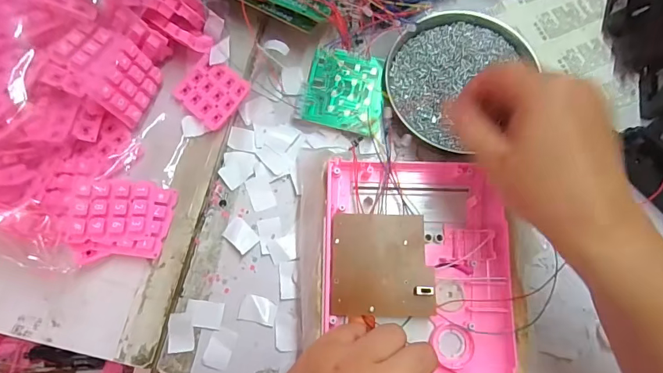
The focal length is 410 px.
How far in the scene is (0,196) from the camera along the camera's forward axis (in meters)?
0.298

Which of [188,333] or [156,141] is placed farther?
[156,141]

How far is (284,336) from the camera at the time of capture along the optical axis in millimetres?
326

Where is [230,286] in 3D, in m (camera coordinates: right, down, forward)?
(-0.083, 0.081, 0.336)

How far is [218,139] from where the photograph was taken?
359 mm

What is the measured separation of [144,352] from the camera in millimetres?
311

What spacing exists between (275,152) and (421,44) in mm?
169

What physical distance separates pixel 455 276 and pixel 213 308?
0.628 feet

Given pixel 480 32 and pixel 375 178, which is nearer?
pixel 375 178

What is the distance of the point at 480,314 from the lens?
30.2 centimetres

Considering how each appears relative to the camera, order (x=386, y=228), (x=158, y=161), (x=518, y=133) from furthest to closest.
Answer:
(x=158, y=161)
(x=386, y=228)
(x=518, y=133)

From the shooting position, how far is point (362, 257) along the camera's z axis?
30.6 centimetres

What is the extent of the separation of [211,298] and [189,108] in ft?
0.533

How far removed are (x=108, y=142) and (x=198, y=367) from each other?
0.200 meters

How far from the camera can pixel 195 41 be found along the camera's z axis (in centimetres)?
35.4

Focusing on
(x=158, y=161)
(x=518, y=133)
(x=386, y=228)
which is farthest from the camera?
(x=158, y=161)

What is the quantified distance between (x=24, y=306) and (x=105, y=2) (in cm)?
24.9

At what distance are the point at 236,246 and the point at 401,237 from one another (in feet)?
0.445

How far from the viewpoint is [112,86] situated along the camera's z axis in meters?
0.320

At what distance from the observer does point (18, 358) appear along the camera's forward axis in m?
0.555

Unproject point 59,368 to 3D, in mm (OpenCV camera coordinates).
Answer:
(-375, 251, 567)

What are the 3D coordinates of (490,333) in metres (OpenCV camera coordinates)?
(0.115, 0.106, 0.297)

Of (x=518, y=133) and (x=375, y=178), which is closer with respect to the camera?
(x=518, y=133)
